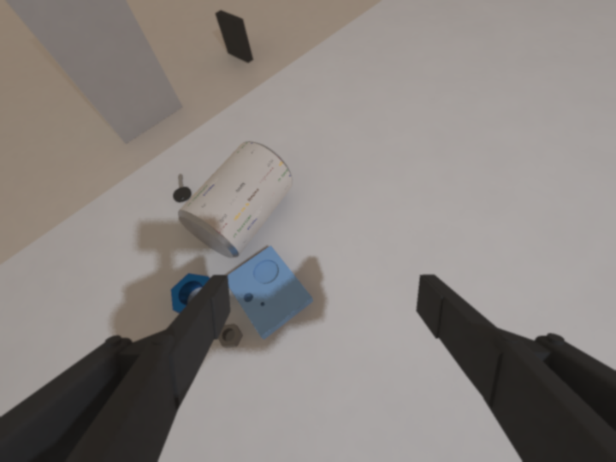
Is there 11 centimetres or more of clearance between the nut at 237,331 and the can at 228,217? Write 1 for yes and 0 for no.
0

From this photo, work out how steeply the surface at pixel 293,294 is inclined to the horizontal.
around 0°

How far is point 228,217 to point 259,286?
around 7 centimetres

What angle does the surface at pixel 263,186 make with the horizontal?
around 53°

